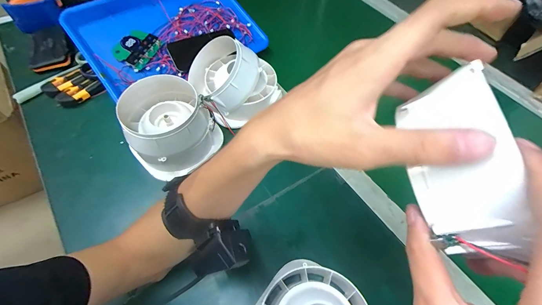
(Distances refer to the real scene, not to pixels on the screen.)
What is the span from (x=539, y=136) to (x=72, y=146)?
0.956 metres

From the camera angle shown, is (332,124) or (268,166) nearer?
(332,124)

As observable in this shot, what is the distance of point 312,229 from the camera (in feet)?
1.280

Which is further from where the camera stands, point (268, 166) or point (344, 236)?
point (344, 236)

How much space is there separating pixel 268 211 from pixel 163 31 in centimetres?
41.9

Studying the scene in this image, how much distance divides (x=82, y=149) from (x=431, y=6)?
51.1 cm

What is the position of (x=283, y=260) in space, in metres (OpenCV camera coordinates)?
(0.017, 0.148, 0.366)

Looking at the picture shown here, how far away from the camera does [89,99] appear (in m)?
0.495

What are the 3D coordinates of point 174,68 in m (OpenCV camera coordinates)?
(-0.190, -0.166, 0.525)

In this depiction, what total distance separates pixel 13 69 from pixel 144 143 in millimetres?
389

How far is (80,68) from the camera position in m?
0.510

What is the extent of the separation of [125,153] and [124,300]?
22.8 centimetres

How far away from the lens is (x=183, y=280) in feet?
1.131

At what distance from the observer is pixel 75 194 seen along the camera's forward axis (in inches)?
15.79

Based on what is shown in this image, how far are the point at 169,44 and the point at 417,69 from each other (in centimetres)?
47.9

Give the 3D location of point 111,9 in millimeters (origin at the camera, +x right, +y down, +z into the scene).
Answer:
(-312, -281, 524)

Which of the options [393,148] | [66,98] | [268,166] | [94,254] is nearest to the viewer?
[393,148]

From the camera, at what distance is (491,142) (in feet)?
0.396

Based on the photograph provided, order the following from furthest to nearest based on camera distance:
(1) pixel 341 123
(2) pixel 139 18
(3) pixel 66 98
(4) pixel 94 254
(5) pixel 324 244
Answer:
(2) pixel 139 18
(3) pixel 66 98
(5) pixel 324 244
(4) pixel 94 254
(1) pixel 341 123

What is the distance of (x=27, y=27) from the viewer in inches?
23.67

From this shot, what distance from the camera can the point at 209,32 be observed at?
57.1 cm

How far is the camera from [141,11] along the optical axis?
564 mm

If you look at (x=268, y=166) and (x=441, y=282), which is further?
(x=268, y=166)
